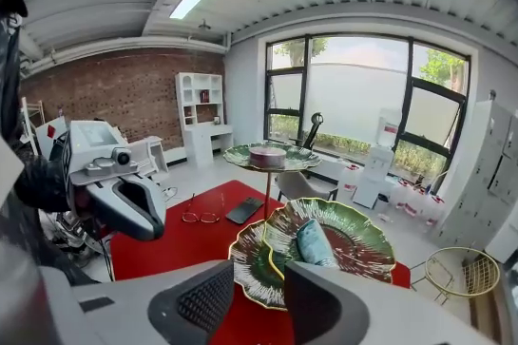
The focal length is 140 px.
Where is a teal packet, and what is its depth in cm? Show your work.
Pixel: (316, 242)
Endpoints: (301, 255), (329, 241)
Size in pixels = sqrt((329 - 301)^2 + (255 - 241)^2) = 31 px
Actual size ≈ 4.0 cm
Depth = focal length * actual size / size in pixels = 140 * 4.0 / 31 = 18.1 cm
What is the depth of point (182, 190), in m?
2.161
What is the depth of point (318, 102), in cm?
231.5
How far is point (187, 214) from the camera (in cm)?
50.5
